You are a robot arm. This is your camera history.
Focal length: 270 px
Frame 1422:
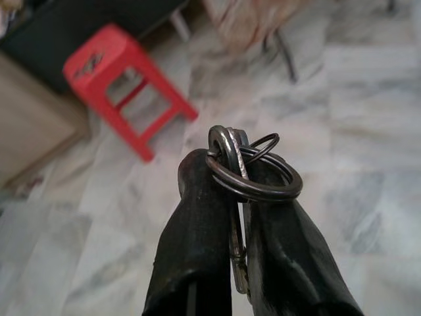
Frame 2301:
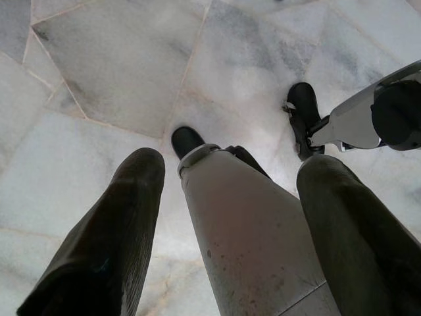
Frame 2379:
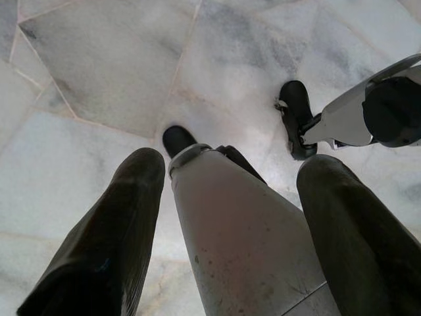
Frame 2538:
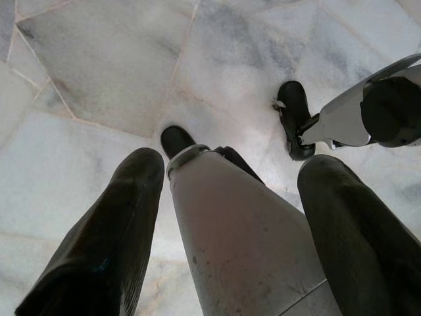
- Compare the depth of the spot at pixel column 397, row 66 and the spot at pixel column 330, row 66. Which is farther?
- The spot at pixel column 330, row 66
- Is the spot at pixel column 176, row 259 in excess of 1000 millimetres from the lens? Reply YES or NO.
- NO
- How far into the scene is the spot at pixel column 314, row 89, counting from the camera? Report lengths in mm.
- Approx. 659 millimetres
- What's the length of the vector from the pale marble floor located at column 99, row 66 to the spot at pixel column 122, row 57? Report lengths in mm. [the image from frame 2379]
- Approx. 51 millimetres
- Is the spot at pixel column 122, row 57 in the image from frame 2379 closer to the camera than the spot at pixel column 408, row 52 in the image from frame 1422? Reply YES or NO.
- YES
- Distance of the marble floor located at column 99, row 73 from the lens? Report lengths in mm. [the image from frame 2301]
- Approx. 580 millimetres
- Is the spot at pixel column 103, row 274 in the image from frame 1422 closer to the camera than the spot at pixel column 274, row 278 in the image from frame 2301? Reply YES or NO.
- NO
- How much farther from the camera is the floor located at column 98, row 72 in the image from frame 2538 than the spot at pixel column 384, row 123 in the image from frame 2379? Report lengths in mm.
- 237 millimetres
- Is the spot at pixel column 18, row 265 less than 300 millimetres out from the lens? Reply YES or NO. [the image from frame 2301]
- NO
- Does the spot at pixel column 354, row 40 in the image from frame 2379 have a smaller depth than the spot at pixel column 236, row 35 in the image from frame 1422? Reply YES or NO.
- YES
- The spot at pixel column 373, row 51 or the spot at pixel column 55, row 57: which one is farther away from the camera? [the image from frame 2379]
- The spot at pixel column 373, row 51
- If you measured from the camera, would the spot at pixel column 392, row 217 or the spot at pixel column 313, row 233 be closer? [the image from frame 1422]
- The spot at pixel column 313, row 233
